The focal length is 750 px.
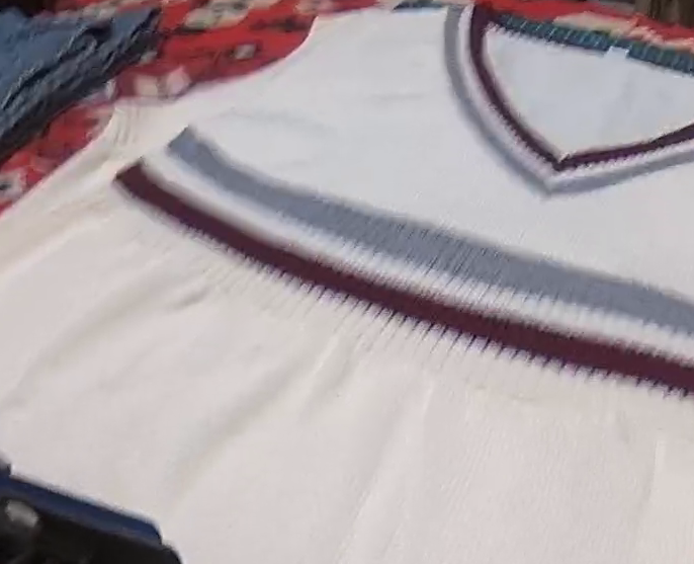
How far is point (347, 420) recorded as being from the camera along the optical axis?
0.687 ft

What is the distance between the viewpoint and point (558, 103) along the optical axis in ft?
1.194

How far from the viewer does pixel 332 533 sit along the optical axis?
18.3 centimetres

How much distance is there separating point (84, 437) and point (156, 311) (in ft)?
0.179

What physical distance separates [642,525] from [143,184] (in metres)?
0.238

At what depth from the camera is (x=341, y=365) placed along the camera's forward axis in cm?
22.5

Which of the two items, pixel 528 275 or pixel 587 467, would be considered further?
pixel 528 275

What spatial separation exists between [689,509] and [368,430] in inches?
3.55

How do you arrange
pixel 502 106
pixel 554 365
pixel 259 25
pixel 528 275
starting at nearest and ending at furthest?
pixel 554 365
pixel 528 275
pixel 502 106
pixel 259 25

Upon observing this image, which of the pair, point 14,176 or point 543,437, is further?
point 14,176

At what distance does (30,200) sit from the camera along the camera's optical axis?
327 millimetres

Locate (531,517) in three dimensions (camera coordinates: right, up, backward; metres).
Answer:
(0.047, -0.058, -0.178)

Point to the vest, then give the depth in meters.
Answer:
[528, 371], 0.217 meters

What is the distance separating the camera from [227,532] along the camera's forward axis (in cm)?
18.7

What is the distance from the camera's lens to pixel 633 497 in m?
0.177

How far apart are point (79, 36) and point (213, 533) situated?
37.0 centimetres

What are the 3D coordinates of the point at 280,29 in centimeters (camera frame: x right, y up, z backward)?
(-4.2, 17.2, -48.9)

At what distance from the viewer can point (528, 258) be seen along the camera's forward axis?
0.862 ft
